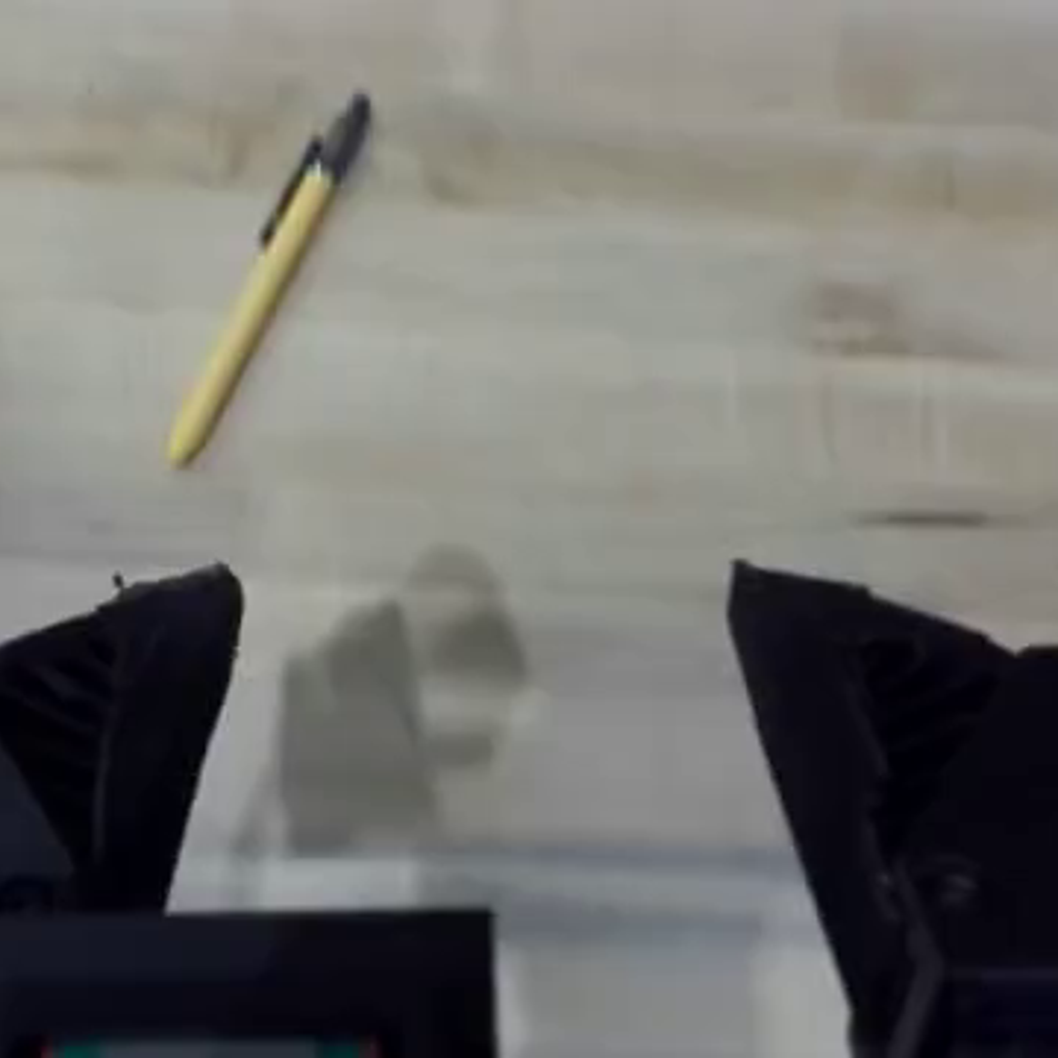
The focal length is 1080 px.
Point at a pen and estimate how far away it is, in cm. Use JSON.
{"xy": [330, 157], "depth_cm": 37.1}
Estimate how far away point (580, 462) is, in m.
0.365
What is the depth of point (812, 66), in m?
0.395
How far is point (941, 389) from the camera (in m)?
0.376
